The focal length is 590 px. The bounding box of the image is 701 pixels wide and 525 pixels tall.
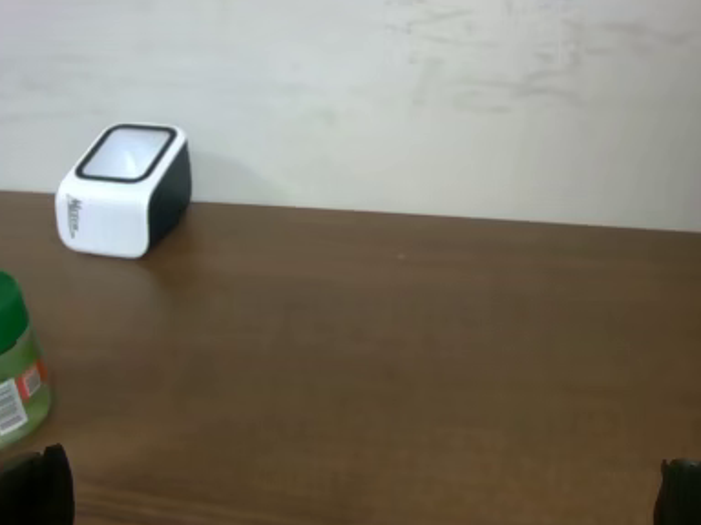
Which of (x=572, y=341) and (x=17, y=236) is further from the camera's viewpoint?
(x=17, y=236)

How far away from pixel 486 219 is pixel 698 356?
0.844 feet

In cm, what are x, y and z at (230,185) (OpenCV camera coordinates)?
(-12.9, -8.3, 64.0)

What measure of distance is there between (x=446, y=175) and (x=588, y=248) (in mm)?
157

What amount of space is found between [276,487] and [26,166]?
52.4 cm

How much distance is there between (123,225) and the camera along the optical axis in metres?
0.514

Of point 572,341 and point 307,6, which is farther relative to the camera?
point 307,6

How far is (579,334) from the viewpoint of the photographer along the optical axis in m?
0.439

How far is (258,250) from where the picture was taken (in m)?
0.550

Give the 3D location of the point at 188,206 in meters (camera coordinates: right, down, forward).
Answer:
(-0.174, -0.060, 0.640)

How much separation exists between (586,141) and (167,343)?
17.01 inches

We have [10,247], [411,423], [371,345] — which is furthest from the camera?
[10,247]

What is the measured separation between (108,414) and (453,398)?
0.212 m

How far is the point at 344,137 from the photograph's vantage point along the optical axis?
603 millimetres

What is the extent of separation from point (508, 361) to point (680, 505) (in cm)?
33.0

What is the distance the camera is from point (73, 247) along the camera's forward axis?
0.533 metres

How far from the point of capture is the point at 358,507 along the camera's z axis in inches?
11.71

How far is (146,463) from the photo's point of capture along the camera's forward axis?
320 mm

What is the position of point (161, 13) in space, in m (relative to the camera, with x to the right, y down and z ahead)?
(-0.180, -0.237, 0.565)

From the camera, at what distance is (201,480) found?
0.311 m

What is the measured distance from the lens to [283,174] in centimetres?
62.8

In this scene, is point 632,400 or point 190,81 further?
point 190,81

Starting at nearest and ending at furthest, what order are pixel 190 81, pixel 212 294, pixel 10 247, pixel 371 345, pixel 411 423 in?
pixel 411 423 → pixel 371 345 → pixel 212 294 → pixel 10 247 → pixel 190 81
